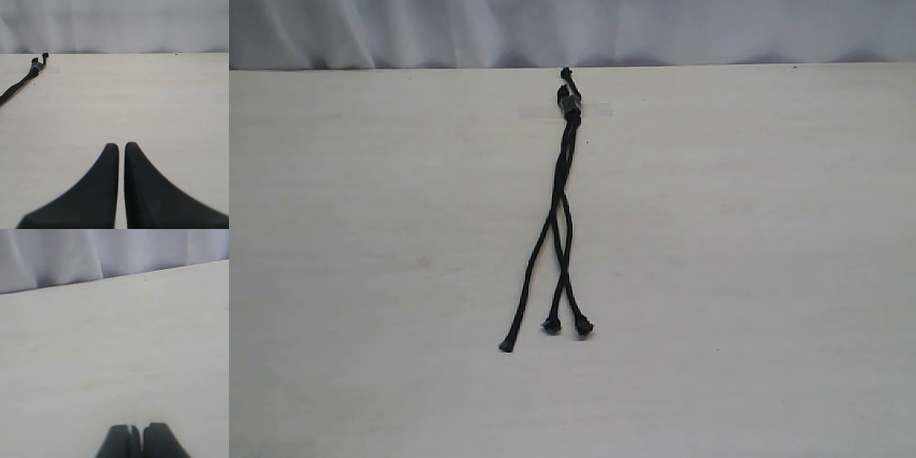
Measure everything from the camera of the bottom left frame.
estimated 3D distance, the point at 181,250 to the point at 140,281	8.1cm.
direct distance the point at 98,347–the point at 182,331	10.0cm.
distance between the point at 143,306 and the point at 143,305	0.3cm.
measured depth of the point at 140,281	65.8cm.
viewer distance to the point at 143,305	59.3cm.
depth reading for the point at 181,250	67.7cm.
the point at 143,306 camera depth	59.1cm.
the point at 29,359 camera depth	51.5cm.
